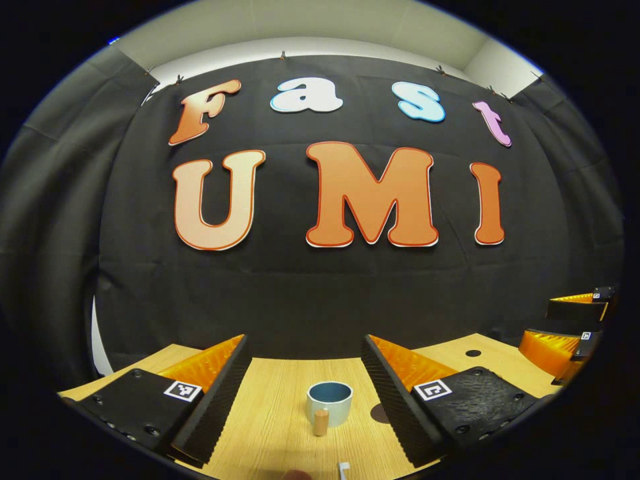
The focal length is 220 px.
1. Tell me the distance from the viewpoint to the spot at pixel x=377, y=303. Measure in centimetres.
60.2 centimetres
2. How far is the spot at pixel x=265, y=198 beyond the spot at pixel x=219, y=358 as seen from the camera? Measure in centimetres.
46.3 centimetres
3. What's the straight distance from the spot at pixel x=147, y=341 over to the spot at pixel x=313, y=295? Measure in centimetres.
70.7 centimetres
